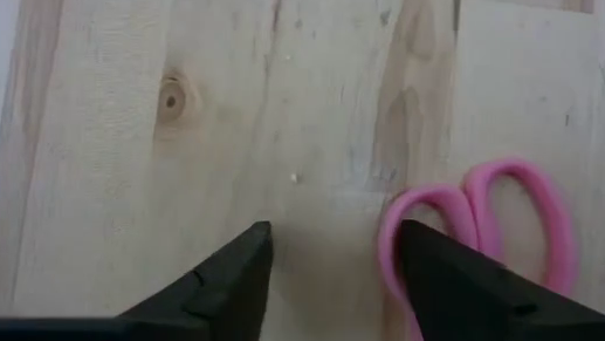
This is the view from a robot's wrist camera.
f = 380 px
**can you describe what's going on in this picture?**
a black gripper is reaching in from the bottom over a pale wooden surface with visible grain and a knot. a pair of pink looped handles, like those on scissors, sits at the right, with one gripper finger overlapping a loop. the rest of the surface is mostly clear.

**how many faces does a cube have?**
six faces

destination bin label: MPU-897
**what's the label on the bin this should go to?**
MPU-897

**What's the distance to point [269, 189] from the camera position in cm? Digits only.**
10.5

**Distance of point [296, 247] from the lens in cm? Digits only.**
10.4

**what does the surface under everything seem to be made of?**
light-coloured wood

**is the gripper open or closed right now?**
it's open, with a clear gap between the two black fingers.

